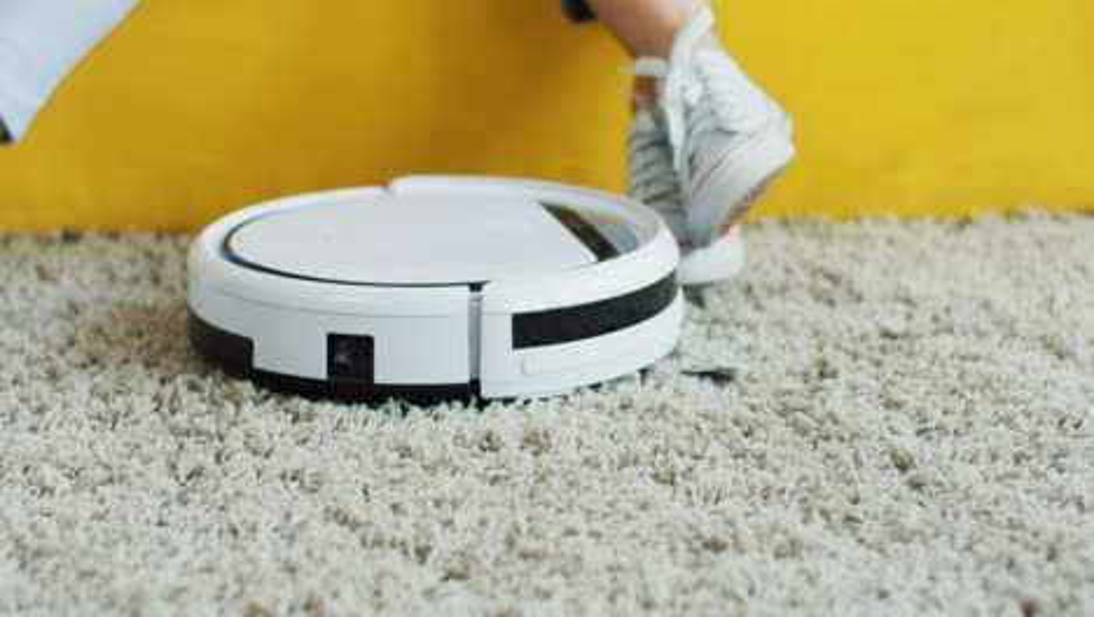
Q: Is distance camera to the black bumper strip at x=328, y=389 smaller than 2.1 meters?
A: yes
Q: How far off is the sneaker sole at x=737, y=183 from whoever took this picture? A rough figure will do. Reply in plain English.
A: Approximately 1.3 meters.
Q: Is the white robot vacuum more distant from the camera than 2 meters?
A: no
